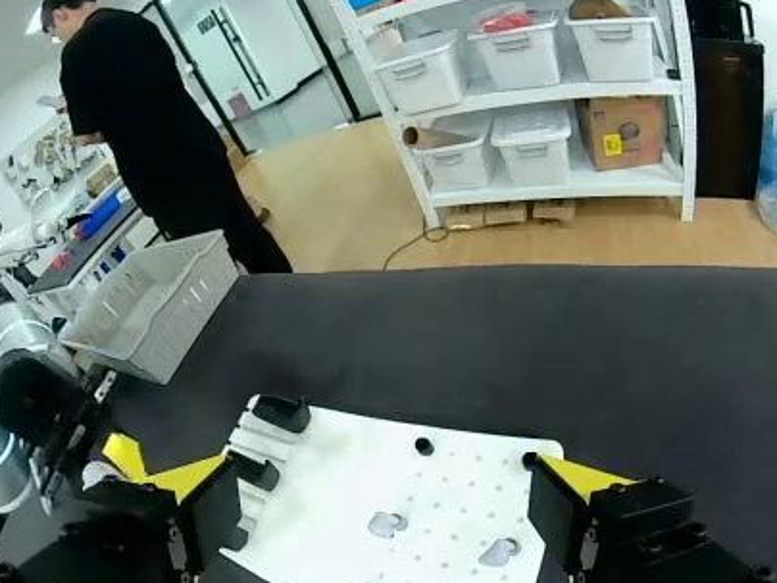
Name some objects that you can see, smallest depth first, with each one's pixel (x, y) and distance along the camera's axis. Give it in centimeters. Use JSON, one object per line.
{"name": "white storage bin", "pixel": [145, 318], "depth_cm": 65.5}
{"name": "white storage bin", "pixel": [616, 49], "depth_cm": 93.8}
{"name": "white storage bin", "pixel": [526, 56], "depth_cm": 108.2}
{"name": "white storage bin", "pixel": [424, 74], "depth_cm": 122.2}
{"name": "white metal shelf", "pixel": [481, 95], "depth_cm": 125.3}
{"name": "cardboard box", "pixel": [618, 133], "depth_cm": 128.1}
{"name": "white metal shelf", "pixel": [666, 177], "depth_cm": 128.2}
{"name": "white storage bin", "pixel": [531, 143], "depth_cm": 135.3}
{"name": "white storage bin", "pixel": [468, 164], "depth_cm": 154.6}
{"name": "cardboard box", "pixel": [556, 208], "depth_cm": 155.2}
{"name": "cardboard box", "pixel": [502, 212], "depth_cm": 166.1}
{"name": "cardboard box", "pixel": [456, 218], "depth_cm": 177.7}

